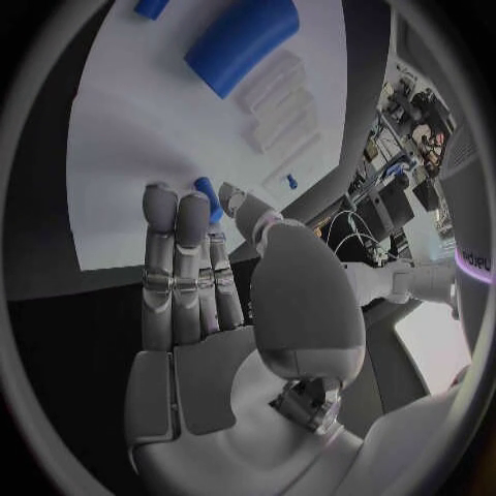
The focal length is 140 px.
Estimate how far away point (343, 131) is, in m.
0.181
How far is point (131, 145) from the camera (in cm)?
7.4
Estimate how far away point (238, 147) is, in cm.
13.4
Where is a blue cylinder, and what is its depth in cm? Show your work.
Position in the image: (204, 185)
Endpoints: (200, 178), (218, 220)
Size in pixels = √((218 - 200)² + (220 - 178)²) = 46 px
True size ≈ 4.1 cm
Depth = focal length · true size / size in pixels = 140 · 4.1 / 46 = 12.5 cm
